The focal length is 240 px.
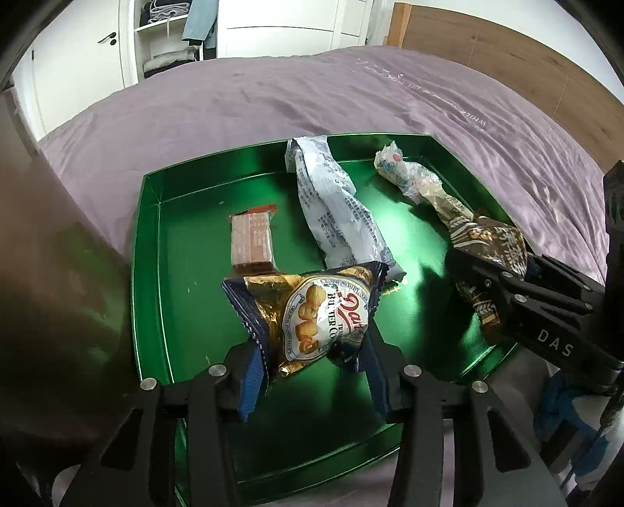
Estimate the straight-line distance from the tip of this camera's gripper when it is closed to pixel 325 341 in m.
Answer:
0.036

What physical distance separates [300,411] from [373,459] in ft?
0.148

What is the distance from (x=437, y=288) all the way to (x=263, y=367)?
130mm

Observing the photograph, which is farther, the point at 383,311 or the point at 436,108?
the point at 436,108

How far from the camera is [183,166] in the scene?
0.543ft

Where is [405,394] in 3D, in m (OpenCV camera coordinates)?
(0.029, 0.041, 0.063)

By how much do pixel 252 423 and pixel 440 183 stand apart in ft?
0.798

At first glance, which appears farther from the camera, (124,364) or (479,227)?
(479,227)

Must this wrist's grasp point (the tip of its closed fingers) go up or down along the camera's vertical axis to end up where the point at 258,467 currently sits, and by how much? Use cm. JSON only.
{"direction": "down", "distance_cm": 6.6}

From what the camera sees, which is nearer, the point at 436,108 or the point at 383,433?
the point at 383,433

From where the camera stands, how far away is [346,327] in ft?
0.321

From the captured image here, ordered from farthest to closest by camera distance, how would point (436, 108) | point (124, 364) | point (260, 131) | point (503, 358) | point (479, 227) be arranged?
1. point (436, 108)
2. point (260, 131)
3. point (479, 227)
4. point (503, 358)
5. point (124, 364)

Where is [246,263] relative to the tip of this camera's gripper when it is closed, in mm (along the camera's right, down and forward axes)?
(-38, -35, 7)

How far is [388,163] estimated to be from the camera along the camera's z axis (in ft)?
0.680

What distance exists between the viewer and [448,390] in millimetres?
61

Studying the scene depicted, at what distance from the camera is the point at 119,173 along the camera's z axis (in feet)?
0.600

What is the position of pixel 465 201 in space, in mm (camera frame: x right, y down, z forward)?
(169, -69, 218)

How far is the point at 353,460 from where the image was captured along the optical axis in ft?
0.283

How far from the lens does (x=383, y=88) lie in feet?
1.400

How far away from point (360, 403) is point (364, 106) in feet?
1.234

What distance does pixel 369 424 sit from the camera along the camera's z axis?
10.4cm

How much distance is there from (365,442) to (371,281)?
85 millimetres

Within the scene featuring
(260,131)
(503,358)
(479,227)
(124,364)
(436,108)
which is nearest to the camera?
(124,364)

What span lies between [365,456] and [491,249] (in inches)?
5.66

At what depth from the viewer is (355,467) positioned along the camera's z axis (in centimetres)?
8.1

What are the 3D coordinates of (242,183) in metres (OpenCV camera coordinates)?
(-0.059, -0.069, 0.192)

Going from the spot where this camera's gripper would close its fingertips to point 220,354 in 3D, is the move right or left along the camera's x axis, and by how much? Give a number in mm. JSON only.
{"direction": "left", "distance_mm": 49}
